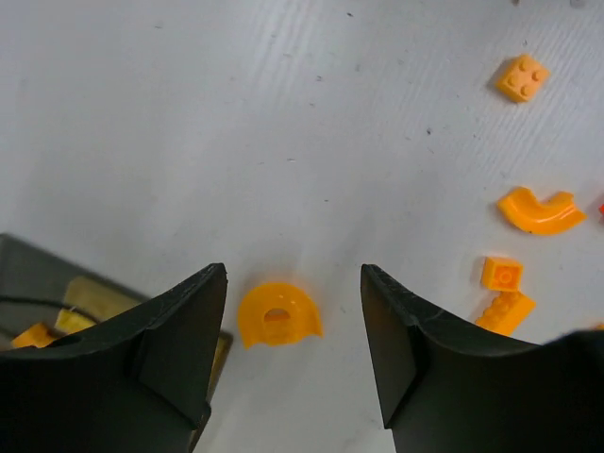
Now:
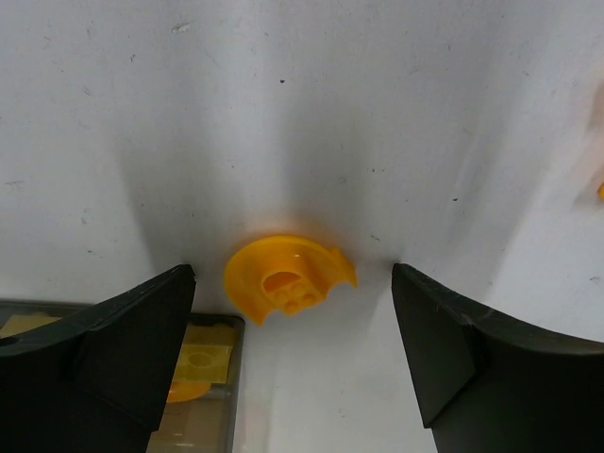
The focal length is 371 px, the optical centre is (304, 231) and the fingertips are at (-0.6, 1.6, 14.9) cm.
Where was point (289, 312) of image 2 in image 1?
[270, 344]
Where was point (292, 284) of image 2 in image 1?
[282, 321]
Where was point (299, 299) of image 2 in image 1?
[282, 335]
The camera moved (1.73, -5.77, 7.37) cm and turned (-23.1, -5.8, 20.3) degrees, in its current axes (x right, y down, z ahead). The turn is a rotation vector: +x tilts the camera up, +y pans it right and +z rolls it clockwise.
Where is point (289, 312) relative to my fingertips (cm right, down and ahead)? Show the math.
Match in image 1: (270, 344)
Lens distortion: small
Without the rotation = (270, 344) rotated by (23.1, 5.8, -20.3) degrees = (322, 192)
Disparity in y = 192 - 312 = -120 px
Pixels from centre = 192 - 231 = -39 px
Depth = (focal length * move down - pixels from centre * move ahead) / disparity = (371 * (-5.77) - (-39) * 7.37) / (-120) = (-2140.67 - (-287.43)) / (-120) = -1853.24 / (-120) = 15.4 cm
Right of the camera = (x - centre x) * depth / focal length = (289 - 304) * 15.4 / 371 = -0.6 cm
Down from the camera = (y - centre y) * depth / focal length = (312 - 231) * 15.4 / 371 = 3.4 cm
Offset = (right, down, depth) - fingertips = (-0.6, 3.4, 15.4) - (-0.6, 1.6, 14.9) = (0.0, 1.8, 0.5) cm
Is that point where the fingertips would close? maybe
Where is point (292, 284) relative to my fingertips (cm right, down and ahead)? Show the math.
Match in image 1: (282, 321)
Lens distortion: small
Without the rotation = (282, 321) rotated by (23.1, 5.8, -20.3) degrees = (325, 168)
Disparity in y = 168 - 284 = -116 px
Pixels from centre = 168 - 231 = -63 px
Depth = (focal length * move down - pixels from centre * move ahead) / disparity = (371 * (-5.77) - (-63) * 7.37) / (-116) = (-2140.67 - (-464.31)) / (-116) = -1676.36 / (-116) = 14.5 cm
Right of the camera = (x - centre x) * depth / focal length = (292 - 304) * 14.5 / 371 = -0.5 cm
Down from the camera = (y - centre y) * depth / focal length = (284 - 231) * 14.5 / 371 = 2.1 cm
Offset = (right, down, depth) - fingertips = (-0.5, 2.1, 14.5) - (-0.6, 1.6, 14.9) = (0.1, 0.5, -0.4) cm
Is that point where the fingertips would close? yes
